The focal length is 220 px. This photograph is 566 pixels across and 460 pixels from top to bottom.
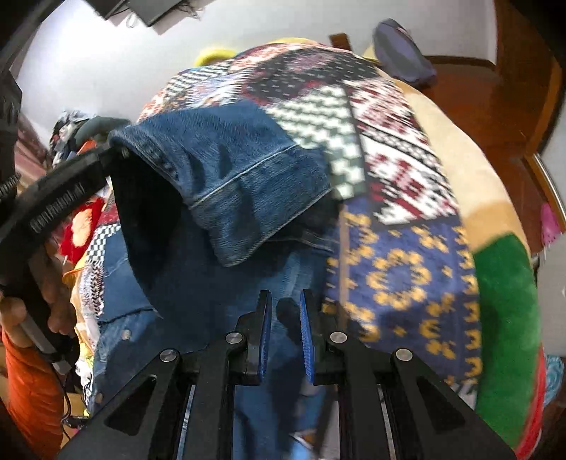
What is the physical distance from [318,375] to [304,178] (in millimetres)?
128

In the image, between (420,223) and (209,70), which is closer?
(420,223)

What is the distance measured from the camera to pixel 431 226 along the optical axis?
136 mm

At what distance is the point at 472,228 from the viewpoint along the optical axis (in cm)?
11.5

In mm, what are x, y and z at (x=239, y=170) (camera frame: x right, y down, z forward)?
(-29, -42, 128)

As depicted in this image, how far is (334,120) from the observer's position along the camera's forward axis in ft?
0.716

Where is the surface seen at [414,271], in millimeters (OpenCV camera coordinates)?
(89, 23, 131)

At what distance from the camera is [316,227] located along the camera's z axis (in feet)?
0.589

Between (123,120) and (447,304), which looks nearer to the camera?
(447,304)

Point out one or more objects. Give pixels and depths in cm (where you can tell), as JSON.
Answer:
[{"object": "patchwork bedspread", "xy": [389, 149], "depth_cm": 17.6}, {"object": "blue denim jacket", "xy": [198, 283]}]

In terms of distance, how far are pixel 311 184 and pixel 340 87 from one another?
0.657 ft

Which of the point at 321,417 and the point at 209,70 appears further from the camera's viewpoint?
the point at 209,70

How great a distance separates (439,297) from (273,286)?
125 millimetres

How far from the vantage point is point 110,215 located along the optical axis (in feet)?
1.452

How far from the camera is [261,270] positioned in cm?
17.3

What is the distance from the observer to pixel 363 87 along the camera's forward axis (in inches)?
8.74

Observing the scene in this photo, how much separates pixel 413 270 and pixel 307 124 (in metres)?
0.204

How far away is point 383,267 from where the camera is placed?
145 mm
